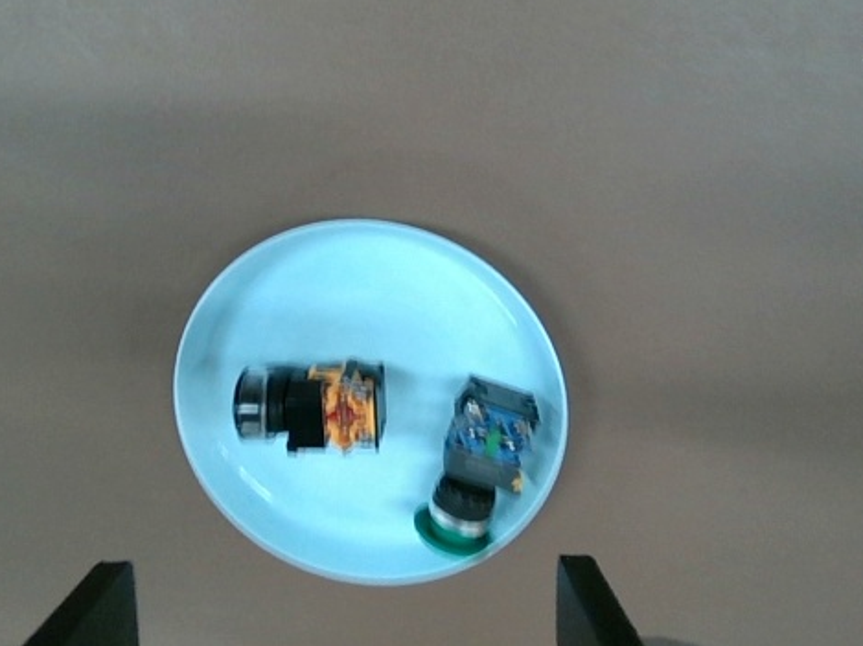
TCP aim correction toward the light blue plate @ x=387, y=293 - 0.01 meters right, then 0.05 meters up.
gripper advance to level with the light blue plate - 0.17 meters.
